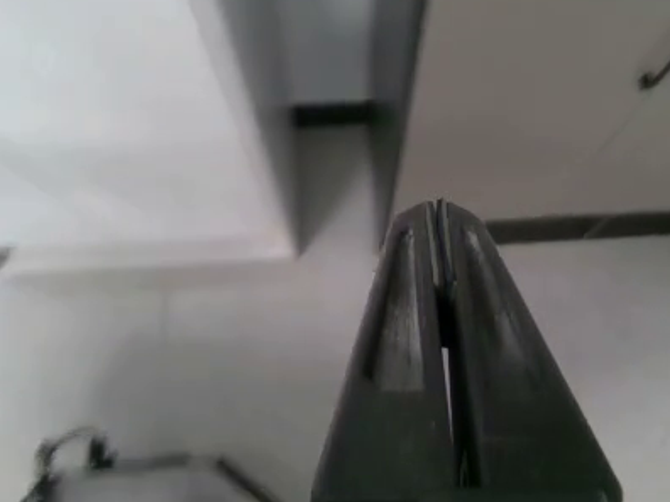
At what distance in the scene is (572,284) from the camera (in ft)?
3.628

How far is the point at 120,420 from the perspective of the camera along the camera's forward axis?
1.078 meters

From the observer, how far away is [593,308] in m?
1.098

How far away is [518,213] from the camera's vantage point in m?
1.020

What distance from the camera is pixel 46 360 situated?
3.583 feet

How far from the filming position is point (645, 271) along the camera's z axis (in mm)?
1108

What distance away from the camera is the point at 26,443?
3.504 feet

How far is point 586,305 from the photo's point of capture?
1.099 m
